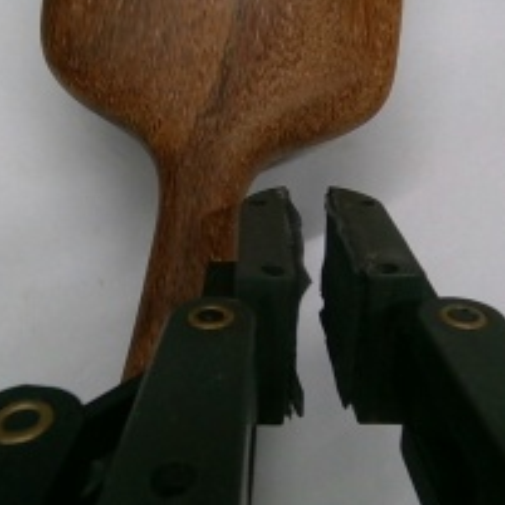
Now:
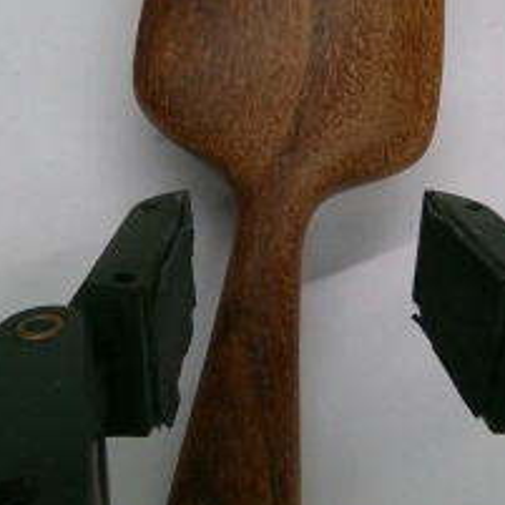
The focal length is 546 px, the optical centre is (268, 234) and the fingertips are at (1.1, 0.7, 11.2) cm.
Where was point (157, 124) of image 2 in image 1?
[68, 88]
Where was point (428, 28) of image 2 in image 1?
out of view
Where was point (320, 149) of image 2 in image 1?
[251, 107]
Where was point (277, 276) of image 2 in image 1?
[204, 257]
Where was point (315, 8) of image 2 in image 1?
out of view
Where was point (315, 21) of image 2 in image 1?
out of view
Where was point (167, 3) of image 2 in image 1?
out of view
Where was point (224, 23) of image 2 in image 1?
out of view
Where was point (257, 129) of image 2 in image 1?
[177, 87]
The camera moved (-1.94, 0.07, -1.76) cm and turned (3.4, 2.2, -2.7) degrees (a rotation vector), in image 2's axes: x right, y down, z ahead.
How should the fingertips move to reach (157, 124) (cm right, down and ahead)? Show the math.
Match in image 1: (68, 88)
Lens distortion: small
Without the rotation = (68, 88) rotated by (-3.4, -2.2, 2.7) degrees = (53, 111)
Parallax in x = 53 − 157 = -104 px
Pixels from centre = 53 − 268 = -215 px
Depth = (focal length × move right − pixels from centre × move ahead) ÷ parallax = (546 × (-1.94) − (-215) × (-1.76)) ÷ (-104) = (-1059.24 − 378.4) ÷ (-104) = -1437.64 ÷ (-104) = 13.8 cm
Right of the camera = (x − centre x) × depth ÷ focal length = (157 − 268) × 13.8 ÷ 546 = -2.8 cm
Down from the camera = (y − centre y) × depth ÷ focal length = (124 − 234) × 13.8 ÷ 546 = -2.8 cm
From the fingertips = (right, down, depth) − fingertips = (-2.8, -2.8, 13.8) − (1.1, 0.7, 11.2) = (-3.9, -3.5, 2.6) cm
Is that point where the fingertips would close? no
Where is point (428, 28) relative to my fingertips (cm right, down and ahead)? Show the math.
Match in image 1: out of view, so can't triangulate
Depth by eye ≈ 14.7 cm
Right of the camera = (x − centre x) × depth ÷ focal length = (428 − 268) × 14.7 ÷ 546 = 4.3 cm
Down from the camera = (y − centre y) × depth ÷ focal length = (28 − 234) × 14.7 ÷ 546 = -5.5 cm
From the fingertips = (right, down, depth) − fingertips = (4.3, -5.5, 14.7) − (1.1, 0.7, 11.2) = (3.2, -6.2, 3.5) cm
Is that point where the fingertips would close? no
